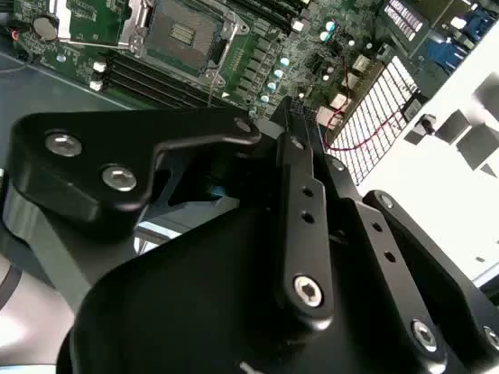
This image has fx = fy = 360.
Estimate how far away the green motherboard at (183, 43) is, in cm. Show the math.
Real span ≈ 31.5 cm
Opposite edges: (23, 43), (365, 43)
Span in the image = 365 - 23 = 342 px
Depth = focal length · real span / span in the image = 360 · 31.5 / 342 = 33.2 cm
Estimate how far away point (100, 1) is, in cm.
30.6
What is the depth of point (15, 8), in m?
0.313
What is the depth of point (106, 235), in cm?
7.3
